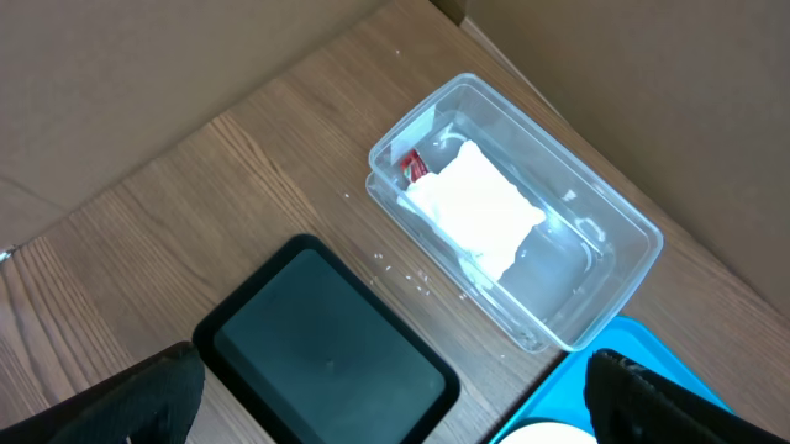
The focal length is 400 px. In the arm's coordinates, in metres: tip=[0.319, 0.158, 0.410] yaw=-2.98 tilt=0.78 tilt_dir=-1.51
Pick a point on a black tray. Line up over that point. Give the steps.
Black tray: at (319, 359)
Spot straight below the gripper: (360, 357)
Error right in the image ≈ -0.049 m
Error up in the image ≈ -0.002 m
Image right, in the arm's axes = (cos(yaw), sin(yaw)) = (cos(-2.98), sin(-2.98)) = (-0.987, -0.161)
Image up, in the arm's axes = (-sin(yaw), cos(yaw)) = (0.161, -0.987)
Move = error right × image right + error up × image up = -0.049 × (-0.987, -0.161) + (-0.002) × (0.161, -0.987) = (0.048, 0.010) m
New position = tip + move = (0.319, 0.158) + (0.048, 0.010) = (0.367, 0.168) m
Distance to move = √(0.048² + 0.010²) = 0.049 m
Already lined up (within 0.02 m)? 0.049 ≥ 0.02, so no
